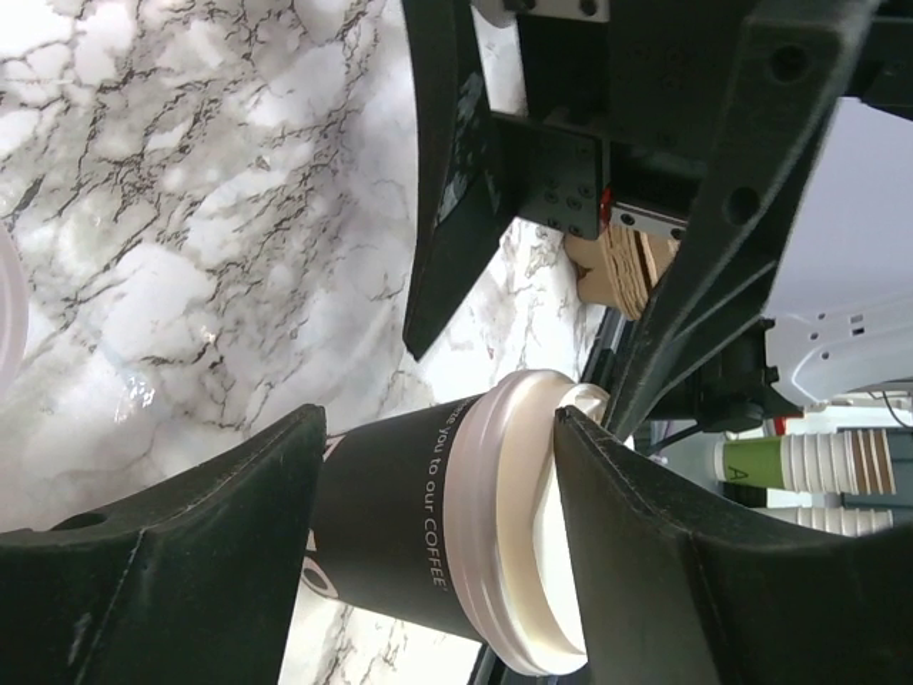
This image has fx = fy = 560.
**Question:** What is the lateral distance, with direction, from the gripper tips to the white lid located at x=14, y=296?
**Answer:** 11.7 centimeters left

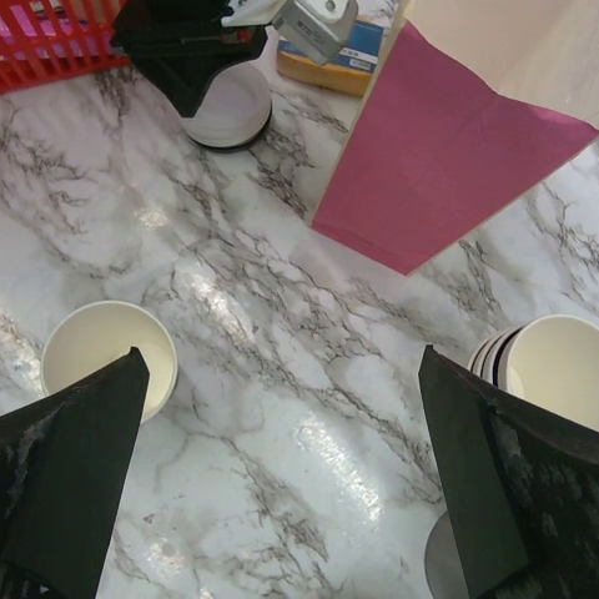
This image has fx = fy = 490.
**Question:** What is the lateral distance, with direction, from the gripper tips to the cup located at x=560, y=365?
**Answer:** 17.8 centimeters right

